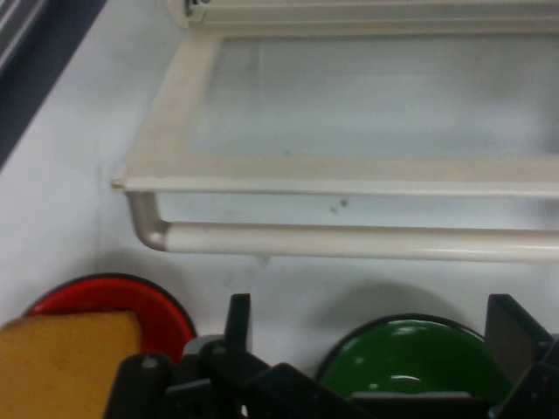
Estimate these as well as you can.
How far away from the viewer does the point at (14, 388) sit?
about 36.2 centimetres
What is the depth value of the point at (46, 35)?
about 55.6 centimetres
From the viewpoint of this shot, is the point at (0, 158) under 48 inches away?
yes
